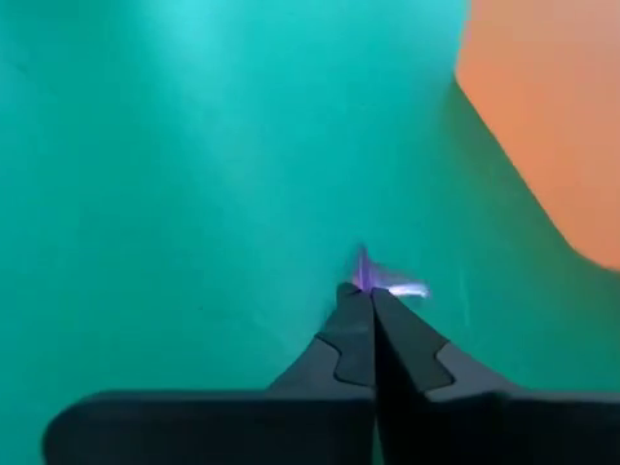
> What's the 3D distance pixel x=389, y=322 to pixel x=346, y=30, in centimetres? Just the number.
17
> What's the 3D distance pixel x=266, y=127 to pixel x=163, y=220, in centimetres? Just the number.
5
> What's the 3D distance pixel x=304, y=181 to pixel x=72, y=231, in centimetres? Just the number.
7
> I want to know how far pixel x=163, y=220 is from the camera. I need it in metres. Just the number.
0.13
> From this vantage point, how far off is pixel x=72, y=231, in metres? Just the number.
0.13
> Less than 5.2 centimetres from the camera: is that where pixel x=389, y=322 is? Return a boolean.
False
